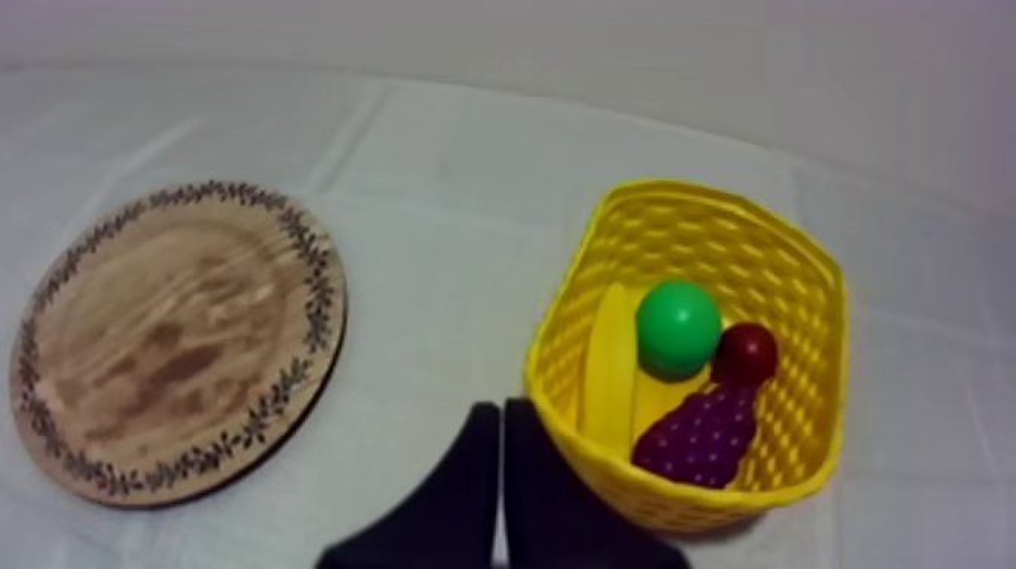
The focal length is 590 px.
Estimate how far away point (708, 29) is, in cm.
51.4
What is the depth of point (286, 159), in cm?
50.7
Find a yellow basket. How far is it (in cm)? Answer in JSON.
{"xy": [690, 212], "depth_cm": 39.3}
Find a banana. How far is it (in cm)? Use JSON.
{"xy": [611, 371], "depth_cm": 35.4}
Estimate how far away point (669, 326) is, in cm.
37.5
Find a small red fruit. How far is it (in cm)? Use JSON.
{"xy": [746, 354], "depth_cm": 37.6}
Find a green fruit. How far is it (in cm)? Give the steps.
Position in the image: (676, 329)
Edge pixels: (678, 280), (678, 382)
Span in pixels = 382 - 280 = 102 px
True span ≈ 7.1 cm
Depth = focal length · true span / span in pixels = 590 · 7.1 / 102 = 41.1 cm
